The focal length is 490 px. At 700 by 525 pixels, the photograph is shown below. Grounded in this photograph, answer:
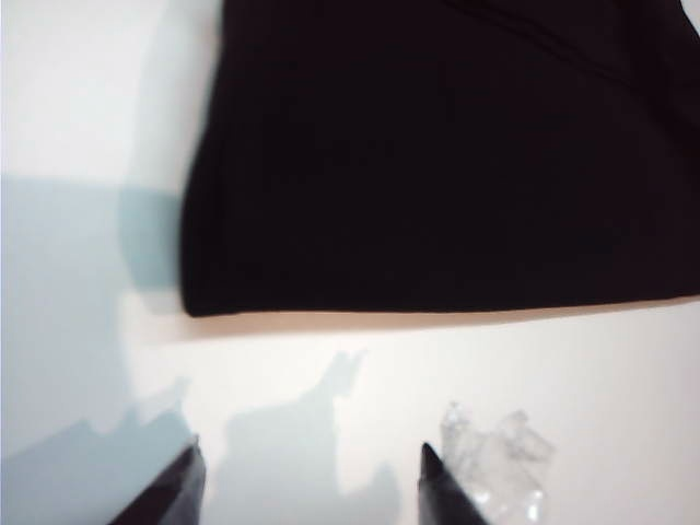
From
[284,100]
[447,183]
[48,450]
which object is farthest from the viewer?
[447,183]

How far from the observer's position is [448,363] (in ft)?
0.633

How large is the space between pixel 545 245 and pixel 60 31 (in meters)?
0.208

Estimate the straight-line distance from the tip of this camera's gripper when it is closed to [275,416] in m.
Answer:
0.048

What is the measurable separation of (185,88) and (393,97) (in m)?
0.081

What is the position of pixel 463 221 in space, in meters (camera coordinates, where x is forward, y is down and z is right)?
(0.205, -0.018, 0.043)

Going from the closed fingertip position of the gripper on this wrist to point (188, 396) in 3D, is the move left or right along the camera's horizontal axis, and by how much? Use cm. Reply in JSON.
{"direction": "left", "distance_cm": 3.4}

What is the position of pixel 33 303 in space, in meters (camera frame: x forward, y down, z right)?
(0.107, 0.009, -0.070)

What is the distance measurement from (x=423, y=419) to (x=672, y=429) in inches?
8.87

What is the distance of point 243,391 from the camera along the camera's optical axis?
0.444ft

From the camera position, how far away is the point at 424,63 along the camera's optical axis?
0.203 meters

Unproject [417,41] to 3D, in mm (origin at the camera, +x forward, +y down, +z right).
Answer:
(202, -90, 23)

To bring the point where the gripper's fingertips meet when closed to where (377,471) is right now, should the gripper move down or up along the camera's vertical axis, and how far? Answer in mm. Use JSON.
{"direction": "down", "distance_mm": 30}

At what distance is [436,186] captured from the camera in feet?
0.650

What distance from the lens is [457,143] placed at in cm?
21.0

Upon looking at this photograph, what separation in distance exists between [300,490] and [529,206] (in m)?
0.166

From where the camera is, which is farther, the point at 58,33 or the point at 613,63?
the point at 613,63

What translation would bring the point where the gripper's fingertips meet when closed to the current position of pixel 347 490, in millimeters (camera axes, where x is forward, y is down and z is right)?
(58, 31, 6)

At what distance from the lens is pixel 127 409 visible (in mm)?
117

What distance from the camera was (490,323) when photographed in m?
0.214

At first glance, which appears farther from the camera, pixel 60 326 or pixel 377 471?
pixel 377 471

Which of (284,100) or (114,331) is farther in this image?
(284,100)

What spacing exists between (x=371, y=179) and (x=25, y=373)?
117mm

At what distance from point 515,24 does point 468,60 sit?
50 mm

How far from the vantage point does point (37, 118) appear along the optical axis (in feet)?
0.370

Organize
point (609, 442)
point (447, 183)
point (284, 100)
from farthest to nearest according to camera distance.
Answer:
point (609, 442) → point (447, 183) → point (284, 100)

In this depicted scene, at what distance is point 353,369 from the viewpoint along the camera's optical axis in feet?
0.532
